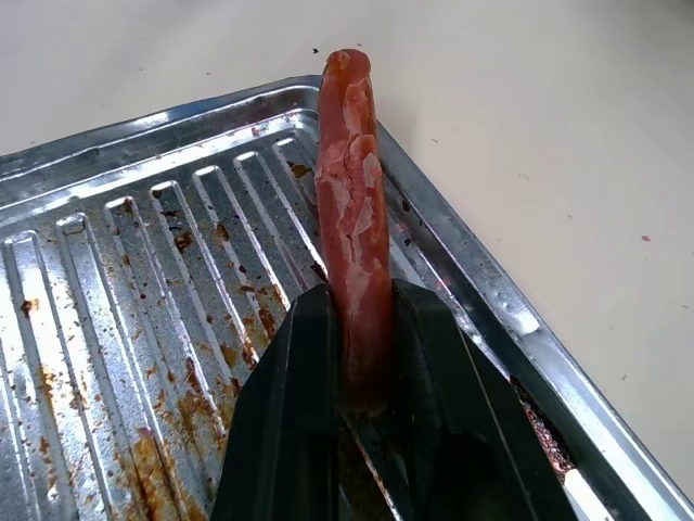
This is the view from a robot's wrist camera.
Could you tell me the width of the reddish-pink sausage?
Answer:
1.5 cm
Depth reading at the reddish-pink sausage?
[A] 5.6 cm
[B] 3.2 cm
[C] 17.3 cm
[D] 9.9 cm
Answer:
[D]
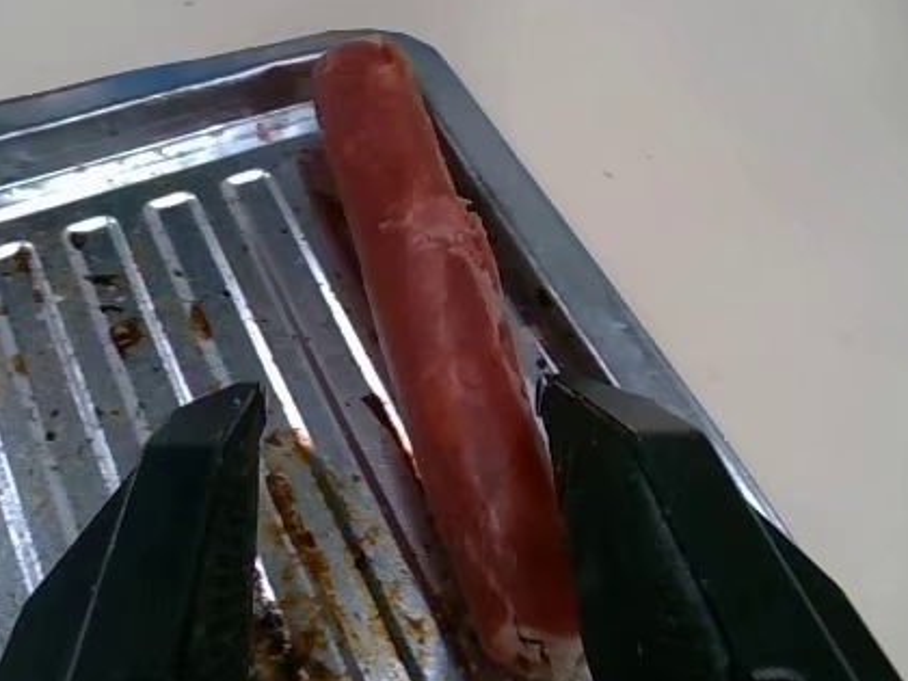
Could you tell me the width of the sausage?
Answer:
1.7 cm
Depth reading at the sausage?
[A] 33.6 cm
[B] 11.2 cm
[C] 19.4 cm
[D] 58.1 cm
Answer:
[B]
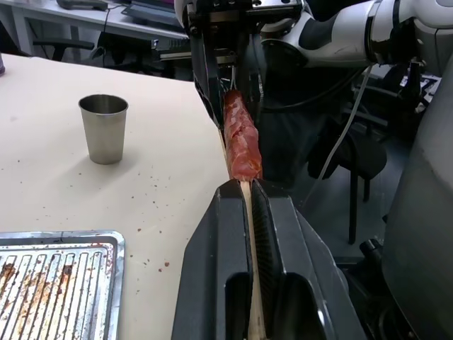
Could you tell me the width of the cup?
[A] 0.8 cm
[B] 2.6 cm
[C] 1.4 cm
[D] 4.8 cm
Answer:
[D]
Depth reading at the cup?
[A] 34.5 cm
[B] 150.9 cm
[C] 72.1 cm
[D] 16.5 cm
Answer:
[A]
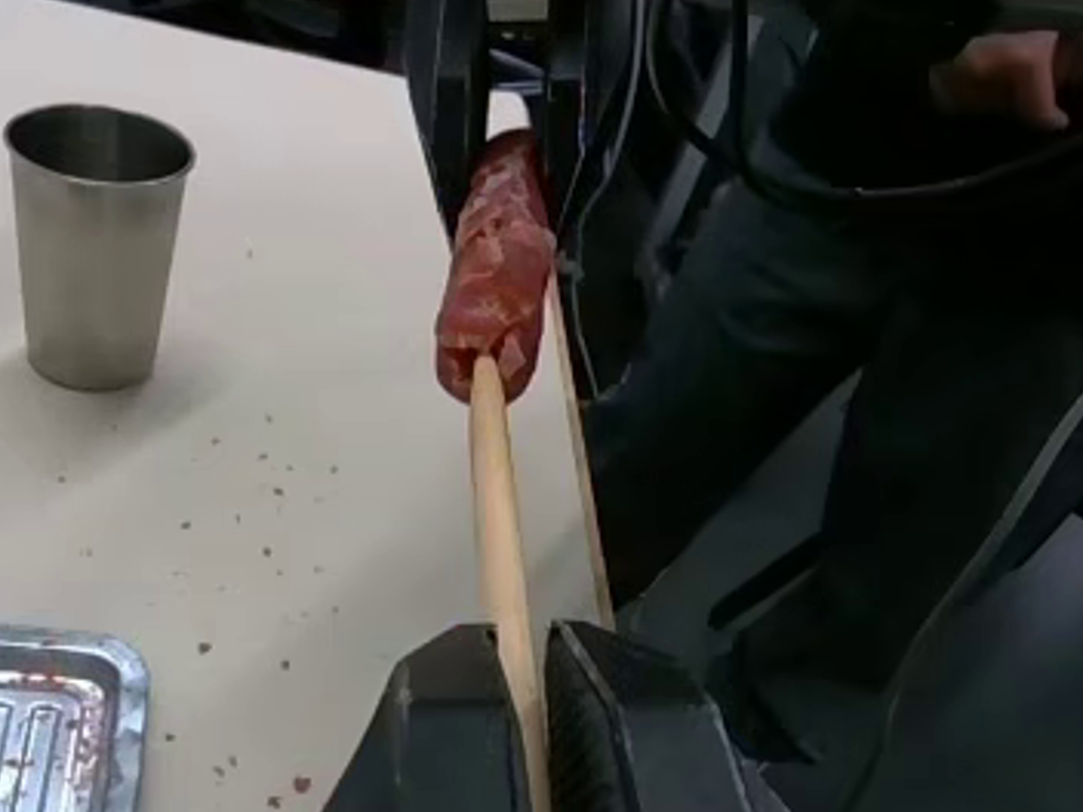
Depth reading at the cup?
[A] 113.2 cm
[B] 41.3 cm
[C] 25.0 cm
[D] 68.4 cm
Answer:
[B]
